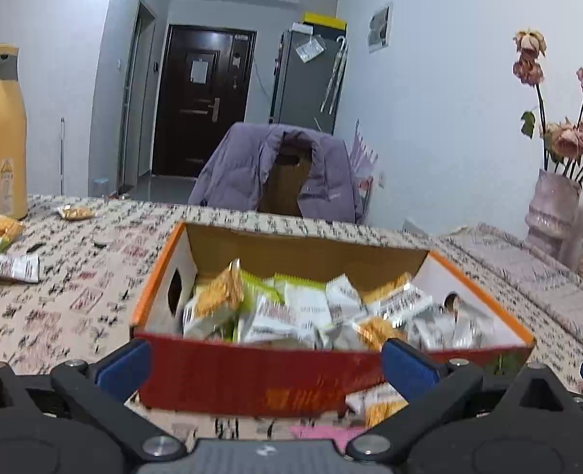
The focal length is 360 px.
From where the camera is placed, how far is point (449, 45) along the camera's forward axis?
136.1 centimetres

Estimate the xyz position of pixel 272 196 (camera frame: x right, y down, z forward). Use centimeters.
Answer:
(-6.7, -14.8, 130.8)

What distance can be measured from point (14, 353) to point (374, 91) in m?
2.43

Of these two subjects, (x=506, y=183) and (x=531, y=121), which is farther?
(x=506, y=183)

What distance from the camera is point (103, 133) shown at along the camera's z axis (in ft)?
8.72

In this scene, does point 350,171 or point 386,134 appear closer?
point 350,171

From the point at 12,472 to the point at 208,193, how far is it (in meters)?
1.26

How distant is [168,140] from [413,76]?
3.58 metres

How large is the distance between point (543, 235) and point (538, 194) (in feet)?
0.33

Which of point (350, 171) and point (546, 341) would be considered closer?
point (546, 341)

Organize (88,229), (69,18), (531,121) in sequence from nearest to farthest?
(88,229) < (531,121) < (69,18)

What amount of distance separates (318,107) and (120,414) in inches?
126.46

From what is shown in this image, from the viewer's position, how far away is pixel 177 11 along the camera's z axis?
3888 mm

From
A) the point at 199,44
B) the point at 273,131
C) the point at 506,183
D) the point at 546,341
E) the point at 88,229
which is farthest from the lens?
the point at 199,44

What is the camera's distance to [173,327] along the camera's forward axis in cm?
28.0

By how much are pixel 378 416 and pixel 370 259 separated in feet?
0.91

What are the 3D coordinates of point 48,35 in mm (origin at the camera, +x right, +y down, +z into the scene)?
(-1831, -1601, 1984)

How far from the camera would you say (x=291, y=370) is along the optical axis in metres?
0.22

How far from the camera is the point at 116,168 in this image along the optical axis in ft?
10.42

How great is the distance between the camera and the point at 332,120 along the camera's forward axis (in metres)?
3.08

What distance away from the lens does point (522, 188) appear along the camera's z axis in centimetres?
96.5

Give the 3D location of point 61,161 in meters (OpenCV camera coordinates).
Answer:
(-1.773, -0.608, 2.343)

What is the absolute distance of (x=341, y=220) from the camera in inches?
51.82
